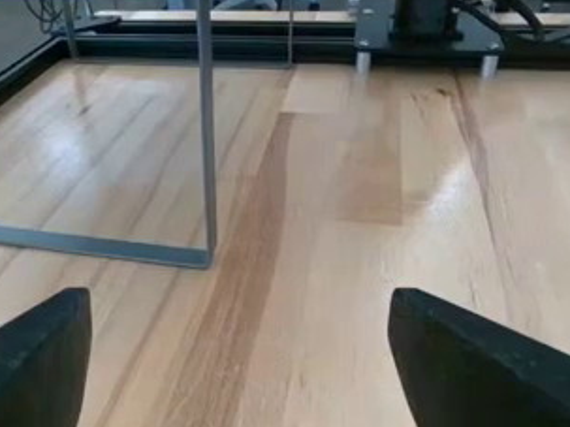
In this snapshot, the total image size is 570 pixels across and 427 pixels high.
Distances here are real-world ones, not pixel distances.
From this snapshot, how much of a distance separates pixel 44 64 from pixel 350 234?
0.392 metres

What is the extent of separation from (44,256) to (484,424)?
292 millimetres

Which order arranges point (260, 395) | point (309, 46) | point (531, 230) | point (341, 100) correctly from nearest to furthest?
1. point (260, 395)
2. point (531, 230)
3. point (341, 100)
4. point (309, 46)

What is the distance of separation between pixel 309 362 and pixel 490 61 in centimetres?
38.4

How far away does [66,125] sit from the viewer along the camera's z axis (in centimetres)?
47.6

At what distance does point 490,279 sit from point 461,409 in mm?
248

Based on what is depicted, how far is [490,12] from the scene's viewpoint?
2.021 ft

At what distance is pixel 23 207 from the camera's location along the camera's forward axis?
372 mm

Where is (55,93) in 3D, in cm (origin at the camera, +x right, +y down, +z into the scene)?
(-21.1, -11.1, 53.5)

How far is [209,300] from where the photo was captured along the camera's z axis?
303mm

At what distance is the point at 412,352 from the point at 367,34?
1.724ft

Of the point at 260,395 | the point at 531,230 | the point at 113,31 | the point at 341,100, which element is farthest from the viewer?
the point at 113,31

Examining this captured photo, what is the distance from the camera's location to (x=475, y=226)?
363 mm

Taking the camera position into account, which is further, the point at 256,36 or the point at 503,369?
the point at 256,36

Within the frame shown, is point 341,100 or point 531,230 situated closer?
point 531,230

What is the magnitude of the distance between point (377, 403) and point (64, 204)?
23.0cm

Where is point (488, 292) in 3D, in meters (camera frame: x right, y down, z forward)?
(0.097, 0.038, 0.315)

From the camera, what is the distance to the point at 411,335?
0.337 feet

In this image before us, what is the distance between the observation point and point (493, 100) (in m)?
0.517

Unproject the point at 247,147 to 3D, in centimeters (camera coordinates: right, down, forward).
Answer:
(-2.9, -4.8, 44.4)

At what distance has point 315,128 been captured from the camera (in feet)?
1.549

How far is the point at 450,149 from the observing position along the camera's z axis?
0.443m
